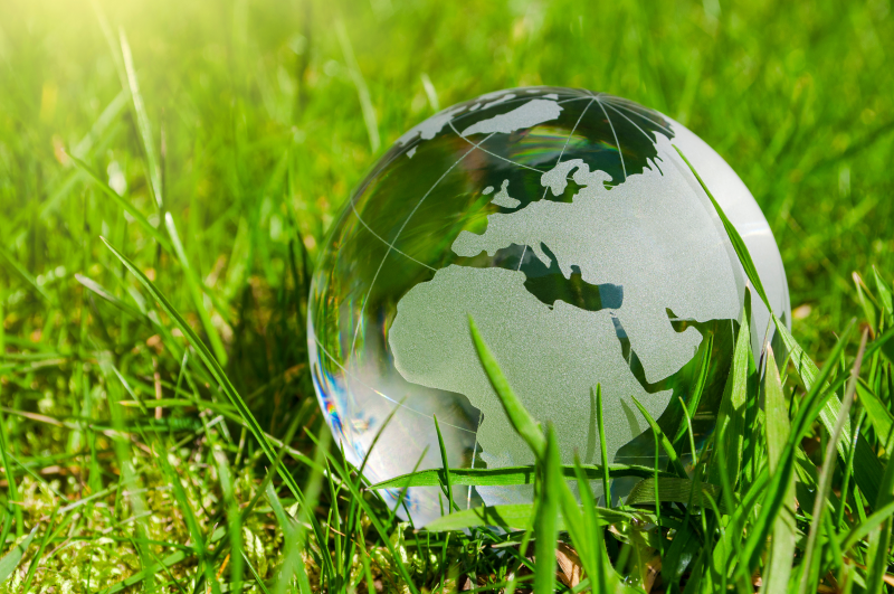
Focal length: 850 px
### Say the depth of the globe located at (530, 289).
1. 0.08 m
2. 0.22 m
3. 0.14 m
3

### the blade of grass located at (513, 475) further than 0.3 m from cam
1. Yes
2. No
2

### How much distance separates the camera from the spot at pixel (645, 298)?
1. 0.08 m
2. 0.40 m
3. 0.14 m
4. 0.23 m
3

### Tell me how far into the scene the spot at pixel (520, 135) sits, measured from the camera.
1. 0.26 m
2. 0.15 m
2

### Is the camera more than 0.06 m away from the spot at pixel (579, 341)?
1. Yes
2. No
1

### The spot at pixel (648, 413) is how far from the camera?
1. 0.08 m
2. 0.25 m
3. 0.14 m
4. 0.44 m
3

